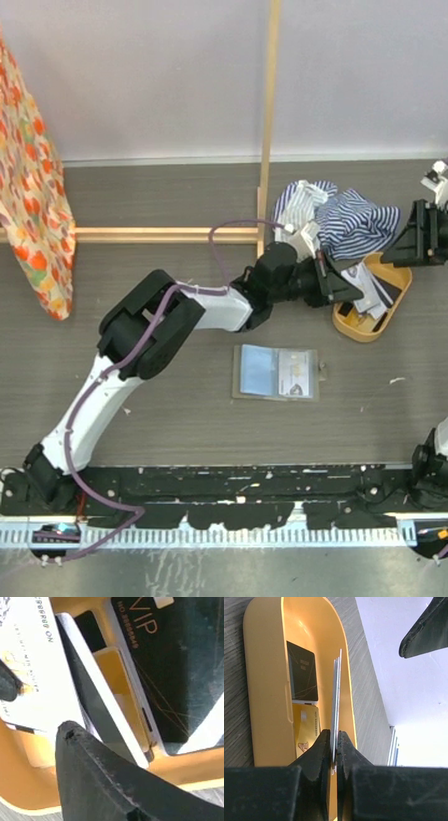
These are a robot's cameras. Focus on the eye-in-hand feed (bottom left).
How distant is the spot at (106, 698) from the glossy black card at (192, 652)? Give it in inches. Number only.
Answer:
2.1
What's the distance to the spot at (161, 736) from the camera position? Give it in inches. Number only.
Answer:
9.7
Estimate how far from the lens the glossy black card at (192, 652) is. Give it in inches. Number only.
Answer:
9.0
